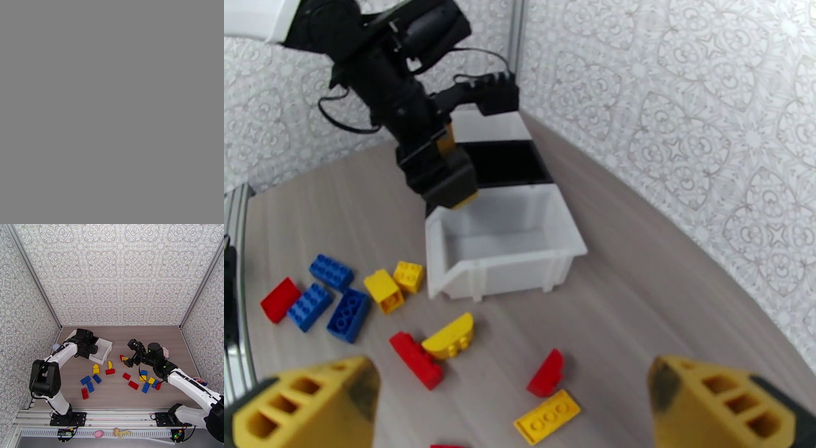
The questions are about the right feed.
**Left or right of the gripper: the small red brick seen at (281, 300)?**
left

